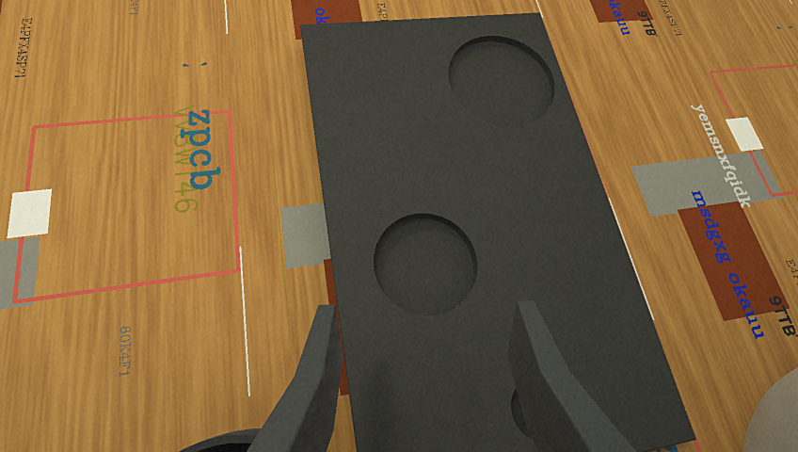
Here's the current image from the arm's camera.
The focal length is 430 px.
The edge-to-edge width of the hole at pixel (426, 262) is 4 centimetres.
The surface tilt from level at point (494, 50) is 0°.
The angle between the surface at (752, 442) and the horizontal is 67°.
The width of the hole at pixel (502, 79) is 5 centimetres.
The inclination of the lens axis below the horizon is 69°.
